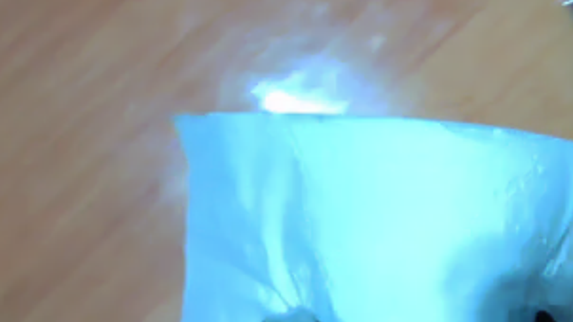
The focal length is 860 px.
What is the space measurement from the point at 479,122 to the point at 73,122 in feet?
0.53

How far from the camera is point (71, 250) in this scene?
34.3 cm

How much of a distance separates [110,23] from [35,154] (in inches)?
2.42

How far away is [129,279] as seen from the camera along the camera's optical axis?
0.34 m

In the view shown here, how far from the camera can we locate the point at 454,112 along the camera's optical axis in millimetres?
327

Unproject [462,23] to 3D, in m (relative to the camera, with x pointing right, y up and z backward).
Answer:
(0.067, 0.053, -0.329)

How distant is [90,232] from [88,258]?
0.01 metres

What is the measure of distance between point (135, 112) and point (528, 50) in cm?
15.4

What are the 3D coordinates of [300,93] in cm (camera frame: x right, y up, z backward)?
(0.6, 2.6, -33.5)

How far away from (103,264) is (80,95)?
2.71 inches

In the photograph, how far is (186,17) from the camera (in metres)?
0.34

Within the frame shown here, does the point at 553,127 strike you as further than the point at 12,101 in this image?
No

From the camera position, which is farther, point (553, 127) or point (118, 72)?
point (118, 72)

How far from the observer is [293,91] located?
335 mm

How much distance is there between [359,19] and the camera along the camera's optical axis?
1.095 ft

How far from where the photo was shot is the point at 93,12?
0.35 m

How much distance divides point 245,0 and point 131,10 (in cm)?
4.7

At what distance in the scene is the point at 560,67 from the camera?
1.062ft

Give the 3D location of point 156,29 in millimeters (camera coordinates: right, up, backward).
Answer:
(-52, 53, -344)

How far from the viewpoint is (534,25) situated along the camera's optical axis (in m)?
0.33
